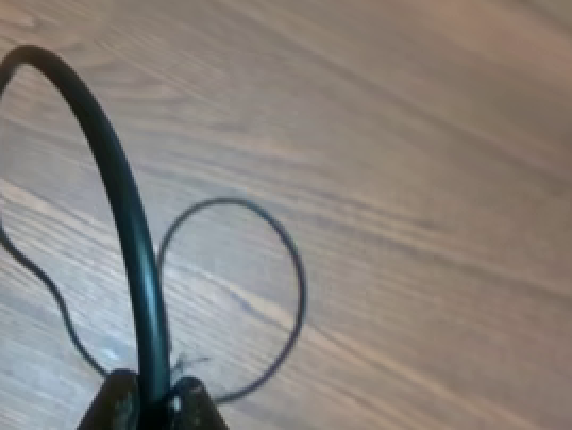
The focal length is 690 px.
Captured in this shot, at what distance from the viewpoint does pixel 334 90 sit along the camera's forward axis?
0.59 m

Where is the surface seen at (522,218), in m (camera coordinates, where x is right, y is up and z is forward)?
(0.204, -0.001, 0.656)

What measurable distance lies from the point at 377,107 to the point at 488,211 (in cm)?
13.4

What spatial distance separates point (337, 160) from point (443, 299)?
0.471 ft

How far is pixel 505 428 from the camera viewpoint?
1.998 feet

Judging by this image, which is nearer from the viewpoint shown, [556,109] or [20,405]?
[20,405]

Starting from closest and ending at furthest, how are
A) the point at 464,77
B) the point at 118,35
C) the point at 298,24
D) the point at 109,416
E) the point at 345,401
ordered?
the point at 109,416 → the point at 118,35 → the point at 345,401 → the point at 298,24 → the point at 464,77

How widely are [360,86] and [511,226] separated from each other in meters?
0.18

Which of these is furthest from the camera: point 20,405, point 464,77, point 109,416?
point 464,77

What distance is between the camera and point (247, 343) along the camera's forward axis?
522 mm

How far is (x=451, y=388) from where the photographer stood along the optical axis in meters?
0.59

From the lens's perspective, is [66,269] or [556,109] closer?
[66,269]

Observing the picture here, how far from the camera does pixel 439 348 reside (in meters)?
0.59

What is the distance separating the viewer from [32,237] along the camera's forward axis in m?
0.46

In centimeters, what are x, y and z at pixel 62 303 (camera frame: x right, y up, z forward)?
(-15.4, -6.2, 46.5)

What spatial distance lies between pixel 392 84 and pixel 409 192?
9.6cm

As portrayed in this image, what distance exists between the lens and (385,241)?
59.0 cm

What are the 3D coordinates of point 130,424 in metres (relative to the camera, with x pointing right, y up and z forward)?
(-0.018, -0.024, 0.078)

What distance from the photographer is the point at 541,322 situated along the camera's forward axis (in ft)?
2.11

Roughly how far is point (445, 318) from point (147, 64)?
318 millimetres

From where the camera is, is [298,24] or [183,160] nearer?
[183,160]

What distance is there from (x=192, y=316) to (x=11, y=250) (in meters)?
0.14

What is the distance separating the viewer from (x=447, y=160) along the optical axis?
633mm
